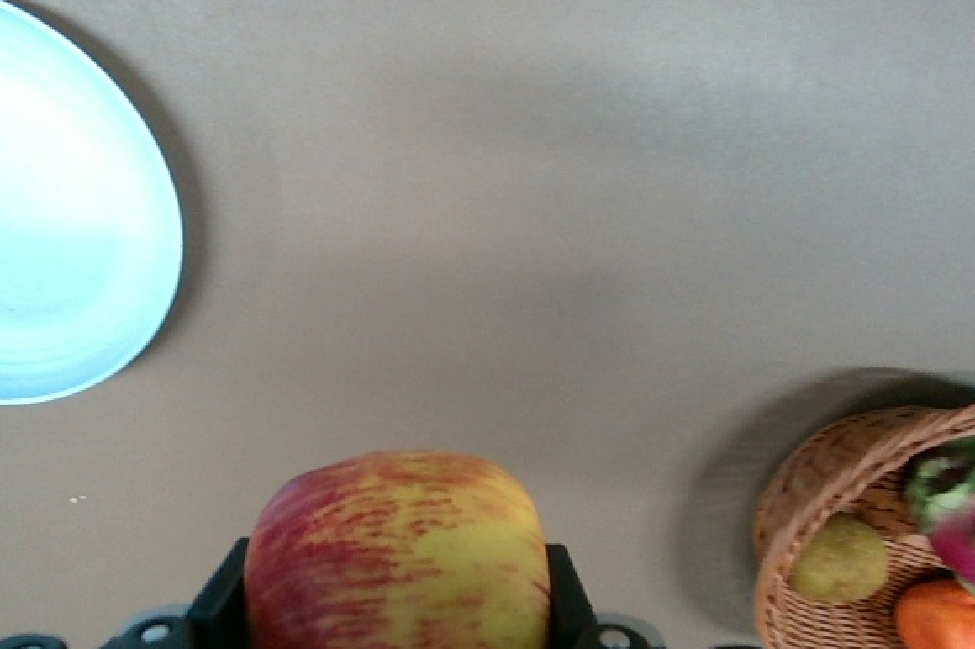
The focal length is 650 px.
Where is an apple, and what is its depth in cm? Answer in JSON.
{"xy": [397, 569], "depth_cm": 10.9}
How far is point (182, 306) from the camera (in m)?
0.358
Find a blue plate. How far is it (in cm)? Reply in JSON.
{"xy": [42, 227], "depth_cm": 32.5}
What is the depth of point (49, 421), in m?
0.376
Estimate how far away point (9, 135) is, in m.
0.306
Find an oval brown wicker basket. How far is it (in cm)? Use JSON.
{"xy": [843, 644], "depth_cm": 49.4}
